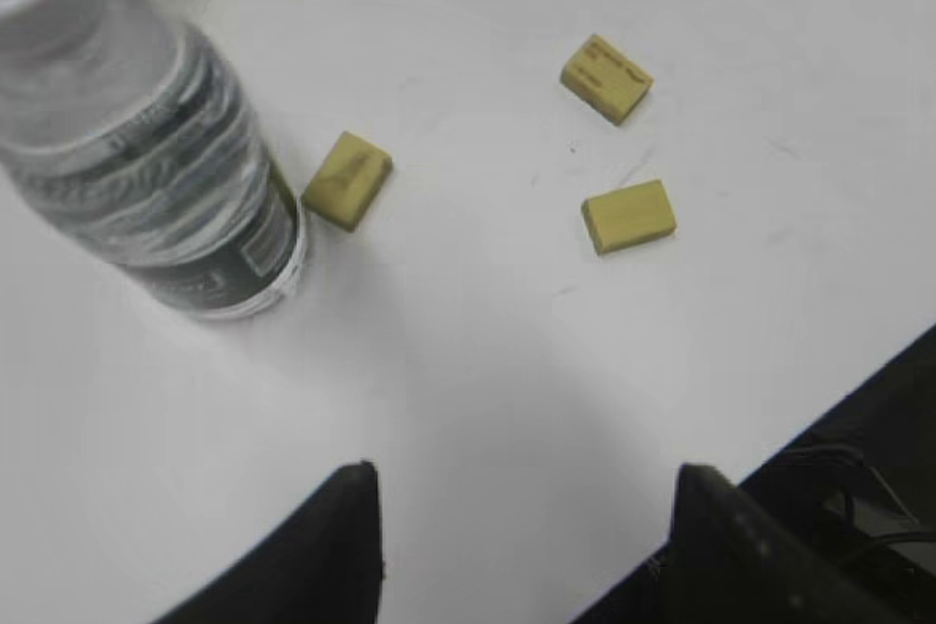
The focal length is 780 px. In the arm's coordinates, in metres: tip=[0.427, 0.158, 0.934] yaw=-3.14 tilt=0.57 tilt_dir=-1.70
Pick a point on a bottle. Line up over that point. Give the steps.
Bottle: at (132, 145)
Where the gripper would land: (478, 495)
Gap right in the image ≈ -0.079 m
Gap up in the image ≈ 0.076 m
Image right, in the arm's axes = (cos(yaw), sin(yaw)) = (cos(-3.14), sin(-3.14)) = (-1.000, -0.002)
Image up, in the arm's axes = (-sin(yaw), cos(yaw)) = (0.002, -1.000)
Move = gap right * image right + gap up * image up = -0.079 * (-1.000, -0.002) + 0.076 * (0.002, -1.000) = (0.079, -0.076) m
New position = tip + move = (0.427, 0.158) + (0.079, -0.076) = (0.506, 0.082) m
Distance to move = sqrt(0.079^2 + (-0.076)^2) = 0.110 m
Lined up before moving (within 0.02 m)? 0.110 >= 0.02, so no
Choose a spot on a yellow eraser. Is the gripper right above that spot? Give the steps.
Yellow eraser: at (600, 77)
Where the gripper would land: (478, 495)
Gap right in the image ≈ 0.044 m
Gap up in the image ≈ 0.160 m
Image right, in the arm's axes = (cos(yaw), sin(yaw)) = (cos(-3.14), sin(-3.14)) = (-1.000, -0.002)
Image up, in the arm's axes = (-sin(yaw), cos(yaw)) = (0.002, -1.000)
Move = gap right * image right + gap up * image up = 0.044 * (-1.000, -0.002) + 0.160 * (0.002, -1.000) = (-0.044, -0.160) m
New position = tip + move = (0.427, 0.158) + (-0.044, -0.160) = (0.383, -0.002) m
Distance to move = sqrt((-0.044)^2 + (-0.160)^2) = 0.166 m
Lined up (within 0.02 m)? 0.166 >= 0.02, so no
